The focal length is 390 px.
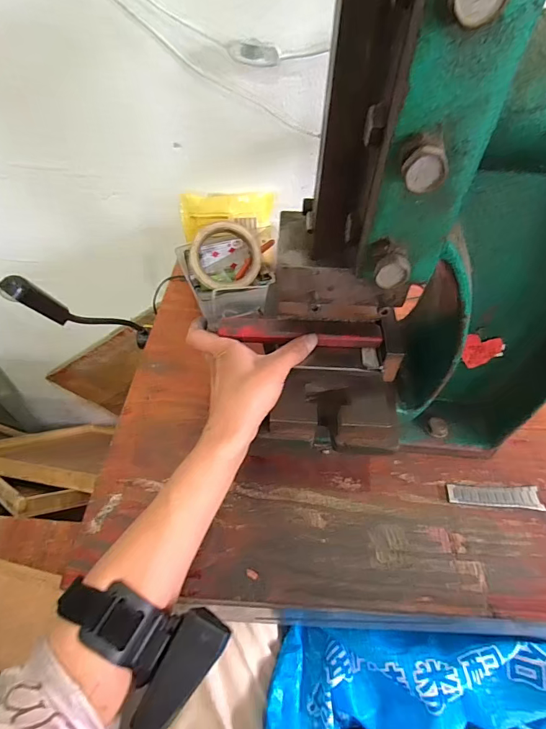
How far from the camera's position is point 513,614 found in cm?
32.6

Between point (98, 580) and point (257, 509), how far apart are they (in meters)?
0.161

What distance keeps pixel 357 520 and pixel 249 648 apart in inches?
7.54

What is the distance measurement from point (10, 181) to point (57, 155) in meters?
0.125

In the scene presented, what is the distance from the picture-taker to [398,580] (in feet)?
1.127

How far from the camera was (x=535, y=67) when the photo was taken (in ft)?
0.627

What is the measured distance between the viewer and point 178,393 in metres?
0.467

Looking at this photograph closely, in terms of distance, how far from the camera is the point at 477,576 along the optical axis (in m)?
0.345

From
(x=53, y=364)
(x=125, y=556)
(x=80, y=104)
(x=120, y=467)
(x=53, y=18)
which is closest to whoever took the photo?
(x=125, y=556)

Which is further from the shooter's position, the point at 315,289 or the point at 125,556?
the point at 315,289

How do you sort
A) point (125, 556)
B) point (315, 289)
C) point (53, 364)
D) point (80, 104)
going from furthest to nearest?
point (53, 364), point (80, 104), point (315, 289), point (125, 556)

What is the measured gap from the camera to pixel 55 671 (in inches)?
8.87

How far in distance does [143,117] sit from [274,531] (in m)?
0.544

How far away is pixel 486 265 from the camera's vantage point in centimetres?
31.0

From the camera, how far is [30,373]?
102.1cm

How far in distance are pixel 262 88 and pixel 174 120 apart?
0.134m

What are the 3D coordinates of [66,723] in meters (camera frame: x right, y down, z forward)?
(-0.115, 0.198, 0.216)

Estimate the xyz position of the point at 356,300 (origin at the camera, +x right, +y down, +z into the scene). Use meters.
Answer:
(0.066, -0.051, 0.307)

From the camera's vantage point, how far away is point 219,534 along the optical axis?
366 mm

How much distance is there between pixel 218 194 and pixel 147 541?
48.7 cm

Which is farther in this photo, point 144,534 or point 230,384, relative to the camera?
point 230,384

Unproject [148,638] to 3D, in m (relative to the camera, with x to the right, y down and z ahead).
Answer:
(-0.080, 0.176, 0.250)

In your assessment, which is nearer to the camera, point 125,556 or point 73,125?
point 125,556
